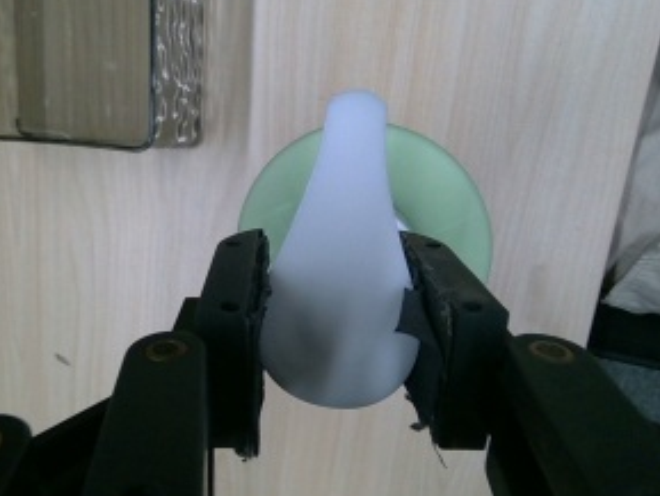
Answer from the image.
which is deeper the spot at pixel <615, 396> or the spot at pixel <526, 266>
the spot at pixel <526, 266>
farther from camera: the spot at pixel <478, 28> or the spot at pixel <645, 129>?
the spot at pixel <645, 129>
What distance separates the spot at pixel <389, 5> from the camera?
around 12.3 inches
